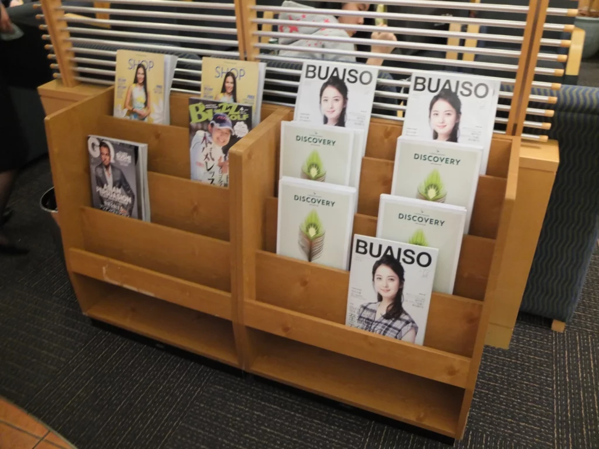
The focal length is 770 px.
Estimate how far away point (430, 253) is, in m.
2.127
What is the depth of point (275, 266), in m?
2.315
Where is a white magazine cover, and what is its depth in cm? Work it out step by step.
Pixel: (391, 288)
Endpoints: (383, 239), (398, 338)
Apparent span = √((398 − 383)² + (338 − 239)²) = 100 px
Actual span ≈ 28.8 cm
Depth = focal length × actual span / apparent span = 770 × 28.8 / 100 = 221.8 cm
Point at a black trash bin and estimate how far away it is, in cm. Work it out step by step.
Pixel: (52, 219)
Endpoints: (46, 191), (63, 263)
Apparent span = √((63 − 46)² + (263 − 191)²) = 74 px
Actual span ≈ 27.4 cm
Depth = focal length × actual span / apparent span = 770 × 27.4 / 74 = 285.1 cm
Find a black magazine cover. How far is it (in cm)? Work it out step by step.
Pixel: (215, 138)
Endpoints: (205, 182), (223, 103)
Apparent span = √((223 − 205)² + (182 − 103)²) = 81 px
Actual span ≈ 25.6 cm
Depth = focal length × actual span / apparent span = 770 × 25.6 / 81 = 243.4 cm
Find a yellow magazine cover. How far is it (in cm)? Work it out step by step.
Pixel: (140, 86)
Endpoints: (135, 51), (143, 121)
Apparent span = √((143 − 135)² + (121 − 51)²) = 70 px
Actual span ≈ 23.2 cm
Depth = focal length × actual span / apparent span = 770 × 23.2 / 70 = 255.2 cm
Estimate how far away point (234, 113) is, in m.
2.383
